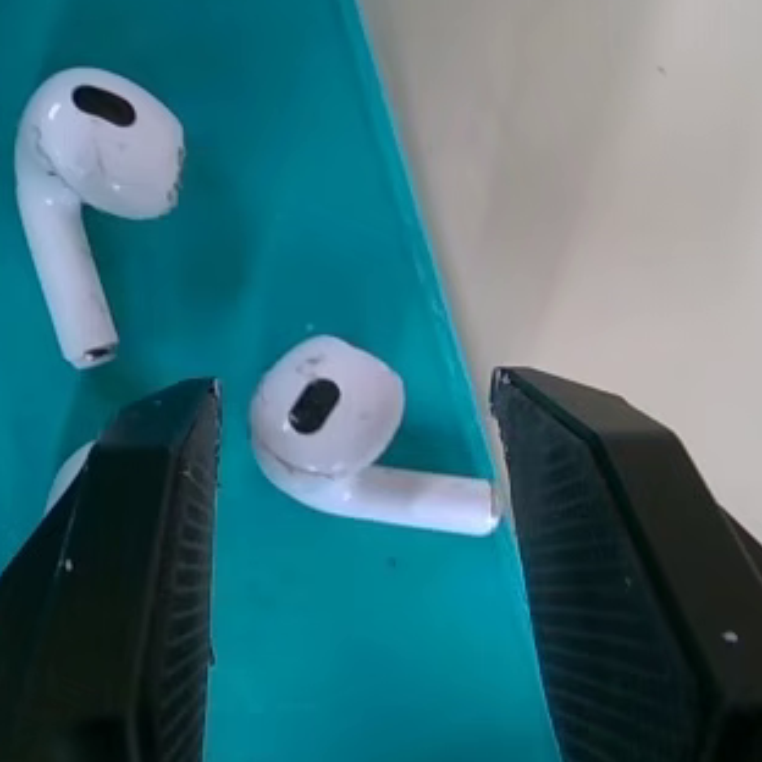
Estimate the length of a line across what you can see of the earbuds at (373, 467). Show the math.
Actual size ≈ 3.3 cm
Edges: (272, 366), (435, 529)
Size in pixels = sqrt((435 - 272)^2 + (529 - 366)^2) = 231 px
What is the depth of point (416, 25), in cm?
14.5
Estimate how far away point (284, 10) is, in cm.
14.1
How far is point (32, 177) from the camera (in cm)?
12.7
